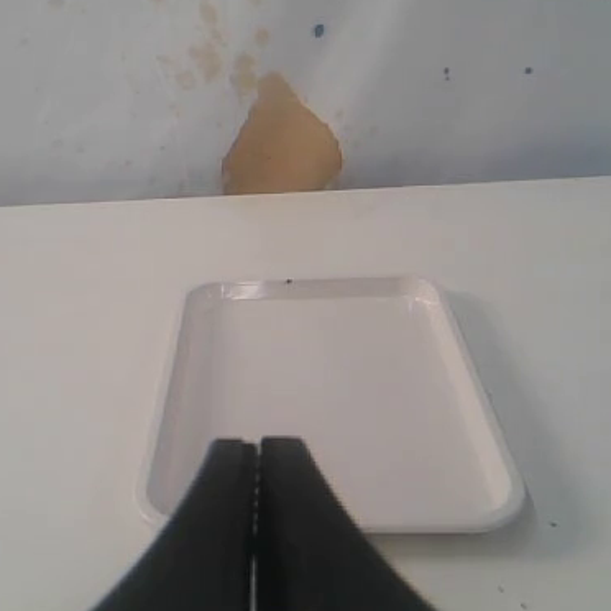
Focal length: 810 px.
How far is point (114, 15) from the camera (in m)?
0.68
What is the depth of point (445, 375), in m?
0.47
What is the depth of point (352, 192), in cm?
71.0
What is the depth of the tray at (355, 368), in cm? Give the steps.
True size ≈ 17.3 cm
Edge pixels: (161, 404), (488, 404)
Size in the image = 488 − 161 = 327 px
Distance = focal length × true size / size in the image = 810 × 17.3 / 327 = 42.9 cm
